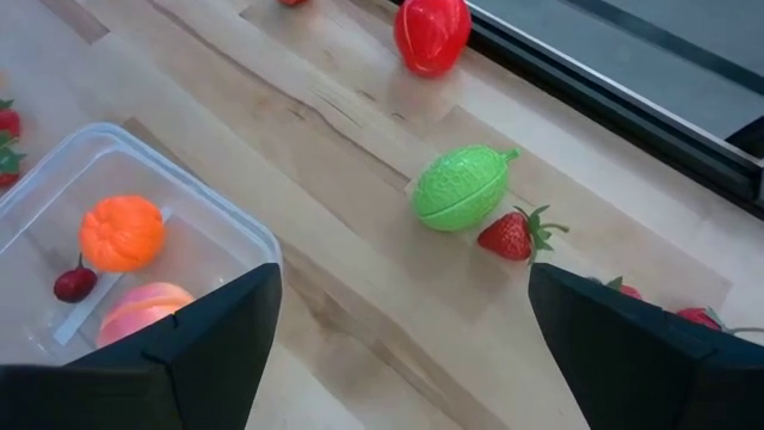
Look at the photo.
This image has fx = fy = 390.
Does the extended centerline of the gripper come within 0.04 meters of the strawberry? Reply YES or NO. NO.
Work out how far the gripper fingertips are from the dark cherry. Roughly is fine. ~0.27 meters.
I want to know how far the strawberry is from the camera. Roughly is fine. ~0.24 meters.
